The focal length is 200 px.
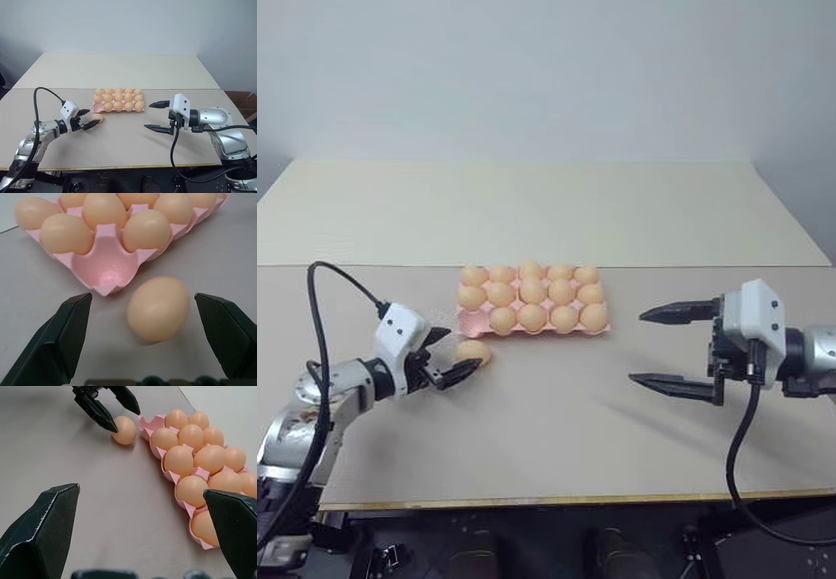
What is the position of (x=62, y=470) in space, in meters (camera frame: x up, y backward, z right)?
(0.015, -0.261, -0.085)

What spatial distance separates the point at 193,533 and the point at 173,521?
3.0 cm

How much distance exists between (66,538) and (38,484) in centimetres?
18.0

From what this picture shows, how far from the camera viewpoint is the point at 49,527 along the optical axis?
0.065 m

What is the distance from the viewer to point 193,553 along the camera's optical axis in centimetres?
23.1

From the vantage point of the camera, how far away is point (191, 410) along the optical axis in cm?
44.7

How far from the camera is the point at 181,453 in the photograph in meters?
0.264

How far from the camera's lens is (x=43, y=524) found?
0.062 m

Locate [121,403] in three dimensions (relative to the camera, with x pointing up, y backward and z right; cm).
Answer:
(13.8, -35.1, -1.1)

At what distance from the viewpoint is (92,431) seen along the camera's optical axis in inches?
12.70

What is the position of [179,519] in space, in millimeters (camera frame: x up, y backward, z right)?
(-47, -258, 65)

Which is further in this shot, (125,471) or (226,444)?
(226,444)

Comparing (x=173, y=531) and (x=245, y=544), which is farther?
(x=173, y=531)

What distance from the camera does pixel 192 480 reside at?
0.800 ft

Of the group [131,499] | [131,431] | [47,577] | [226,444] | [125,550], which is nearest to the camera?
[47,577]

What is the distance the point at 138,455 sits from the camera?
0.315 metres

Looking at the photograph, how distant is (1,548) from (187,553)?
21.1 cm

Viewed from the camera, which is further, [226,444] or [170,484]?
[226,444]

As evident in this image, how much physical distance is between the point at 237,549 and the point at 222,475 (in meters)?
0.208

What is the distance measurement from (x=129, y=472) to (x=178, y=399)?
10.91 inches

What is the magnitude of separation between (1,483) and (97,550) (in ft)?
0.448

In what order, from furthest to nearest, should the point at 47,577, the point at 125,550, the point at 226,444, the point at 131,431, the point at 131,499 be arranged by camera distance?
the point at 226,444 → the point at 131,431 → the point at 131,499 → the point at 125,550 → the point at 47,577

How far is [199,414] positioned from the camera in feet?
1.160
